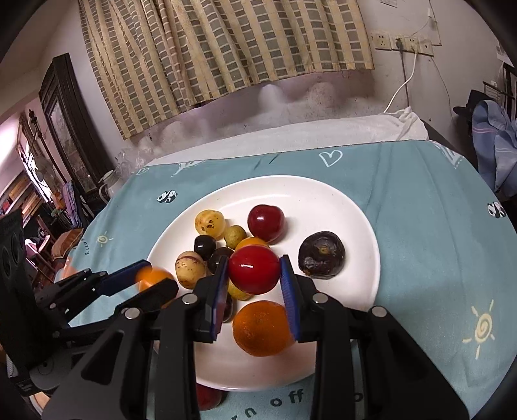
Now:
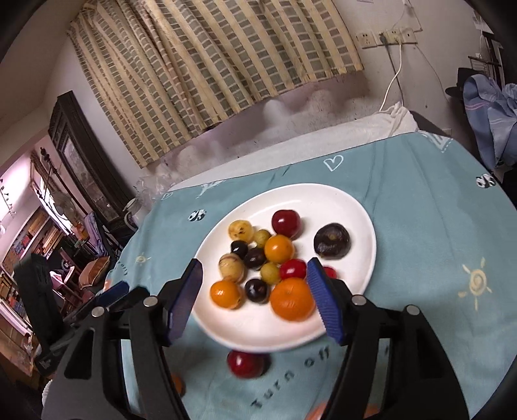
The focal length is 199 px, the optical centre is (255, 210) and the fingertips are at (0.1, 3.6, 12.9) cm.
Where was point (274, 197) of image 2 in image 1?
[256, 187]
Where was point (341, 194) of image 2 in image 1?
[338, 194]
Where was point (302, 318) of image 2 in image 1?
[273, 352]
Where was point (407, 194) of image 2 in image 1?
[417, 207]
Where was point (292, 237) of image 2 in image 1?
[271, 241]
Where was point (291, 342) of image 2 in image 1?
[258, 385]
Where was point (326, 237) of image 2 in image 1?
[316, 249]
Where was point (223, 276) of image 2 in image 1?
[179, 280]
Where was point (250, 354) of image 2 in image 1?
[205, 387]
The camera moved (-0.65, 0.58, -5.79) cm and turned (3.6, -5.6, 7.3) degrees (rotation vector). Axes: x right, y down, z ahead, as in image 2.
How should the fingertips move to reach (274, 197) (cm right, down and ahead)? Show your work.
Match in image 1: (256, 187)
Lens distortion: small
Without the rotation = (256, 187) rotated by (-3.6, 5.6, -7.3) degrees = (273, 198)
Shift in x = 273 - 274 = -1 px, too small to triangulate
Depth ~ 33.7 cm
Right of the camera ~ 3.1 cm
Down from the camera ~ -2.3 cm
Offset = (right, down, depth) - fingertips = (3.1, -2.3, 33.7) - (0.1, 3.6, 12.9) = (3.0, -5.9, 20.8) cm
Between the fingers? no
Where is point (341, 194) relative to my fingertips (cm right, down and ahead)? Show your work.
Match in image 1: (338, 194)
Lens distortion: small
Without the rotation = (338, 194) rotated by (-3.6, 5.6, -7.3) degrees = (359, 194)
Shift in x = 359 - 341 = 18 px
Pixels from centre = 359 - 255 = 104 px
Depth = (focal length * move right - pixels from centre * move ahead) / shift = (199 * (-0.65) - 104 * (-5.79)) / 18 = (-129.35 - (-602.16)) / 18 = 472.81 / 18 = 26.3 cm
Right of the camera ~ 12.1 cm
Down from the camera ~ -2.4 cm
Offset = (right, down, depth) - fingertips = (12.1, -2.4, 26.3) - (0.1, 3.6, 12.9) = (12.0, -6.0, 13.4) cm
Between the fingers? no
